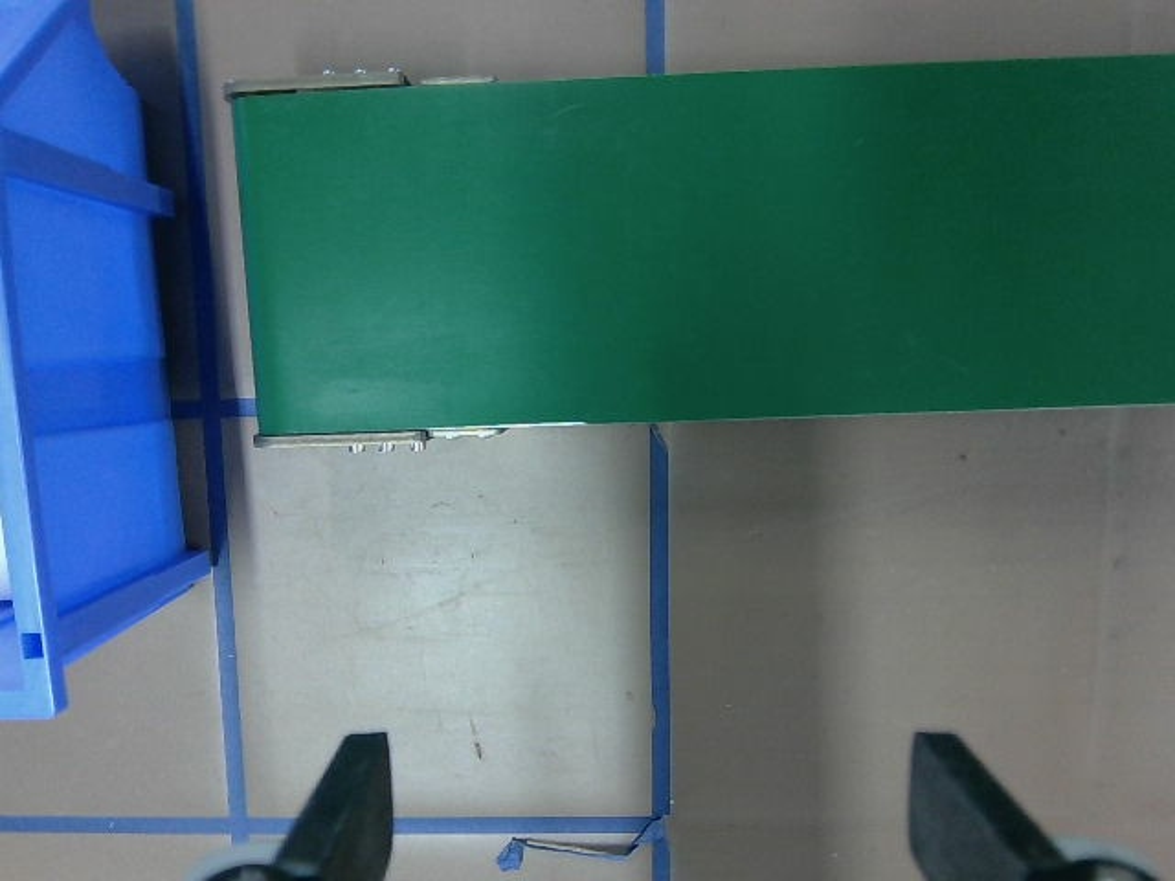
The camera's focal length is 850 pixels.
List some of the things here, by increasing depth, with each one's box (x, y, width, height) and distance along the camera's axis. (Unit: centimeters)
- green conveyor belt: [233, 57, 942, 378]; 37.1 cm
- blue plastic bin: [0, 0, 209, 719]; 37.3 cm

